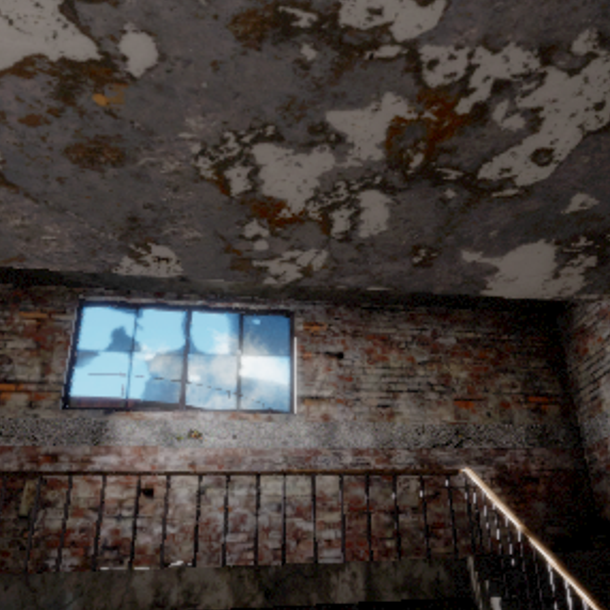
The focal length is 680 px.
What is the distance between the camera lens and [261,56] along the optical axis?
2.65 m

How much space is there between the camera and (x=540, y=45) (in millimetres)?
2570

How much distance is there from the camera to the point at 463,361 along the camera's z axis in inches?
348

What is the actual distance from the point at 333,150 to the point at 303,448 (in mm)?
5413

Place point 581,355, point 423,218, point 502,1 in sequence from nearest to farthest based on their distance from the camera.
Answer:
point 502,1 → point 423,218 → point 581,355

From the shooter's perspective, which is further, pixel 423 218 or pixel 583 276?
pixel 583 276

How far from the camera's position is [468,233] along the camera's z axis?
3.84 metres

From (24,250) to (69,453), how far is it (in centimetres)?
422

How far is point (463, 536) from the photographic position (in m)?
7.86

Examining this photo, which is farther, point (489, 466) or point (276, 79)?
point (489, 466)

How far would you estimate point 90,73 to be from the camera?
9.01 feet

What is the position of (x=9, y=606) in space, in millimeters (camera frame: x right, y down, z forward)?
(-2196, 2267, 5552)

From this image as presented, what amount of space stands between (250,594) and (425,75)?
461 cm

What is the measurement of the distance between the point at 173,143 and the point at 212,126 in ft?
0.72

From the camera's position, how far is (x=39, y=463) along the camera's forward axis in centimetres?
756

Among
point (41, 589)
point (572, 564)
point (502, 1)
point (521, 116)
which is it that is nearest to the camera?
point (502, 1)

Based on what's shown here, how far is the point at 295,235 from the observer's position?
385 cm

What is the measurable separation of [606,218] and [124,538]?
584 cm

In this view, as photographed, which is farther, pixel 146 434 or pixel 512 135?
pixel 146 434

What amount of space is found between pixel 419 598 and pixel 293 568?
1.13m

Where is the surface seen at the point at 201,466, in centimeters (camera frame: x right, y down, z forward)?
(-109, 175, 778)

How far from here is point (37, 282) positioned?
836 cm

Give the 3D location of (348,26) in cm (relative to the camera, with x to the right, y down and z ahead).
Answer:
(17, -105, 251)
